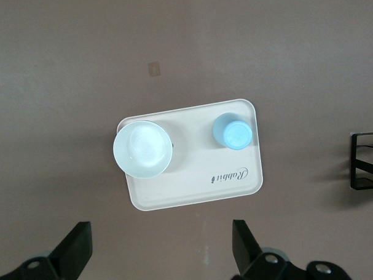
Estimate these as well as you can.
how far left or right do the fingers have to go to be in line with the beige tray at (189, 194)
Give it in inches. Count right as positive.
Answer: 1.4
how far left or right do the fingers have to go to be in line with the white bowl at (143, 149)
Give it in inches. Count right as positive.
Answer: -2.7
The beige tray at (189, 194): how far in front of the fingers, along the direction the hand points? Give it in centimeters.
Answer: 38.2
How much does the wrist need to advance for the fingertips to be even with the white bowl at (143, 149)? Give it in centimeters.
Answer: 35.7
